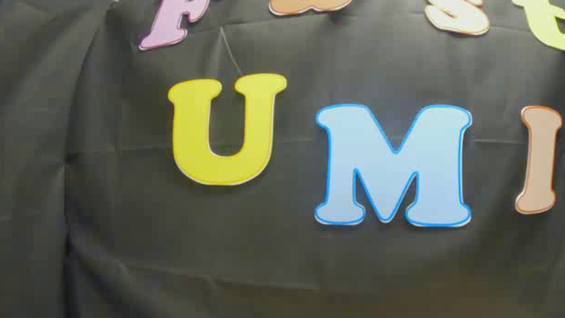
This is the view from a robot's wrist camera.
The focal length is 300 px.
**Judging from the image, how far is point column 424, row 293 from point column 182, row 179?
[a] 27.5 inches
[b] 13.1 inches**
a

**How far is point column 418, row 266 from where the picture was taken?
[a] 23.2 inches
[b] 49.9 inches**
a

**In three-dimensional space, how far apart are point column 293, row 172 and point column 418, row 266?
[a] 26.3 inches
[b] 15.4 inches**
b

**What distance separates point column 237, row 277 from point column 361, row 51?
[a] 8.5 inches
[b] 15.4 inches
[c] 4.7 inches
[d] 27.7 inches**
d

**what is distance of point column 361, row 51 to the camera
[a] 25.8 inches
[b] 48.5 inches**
a

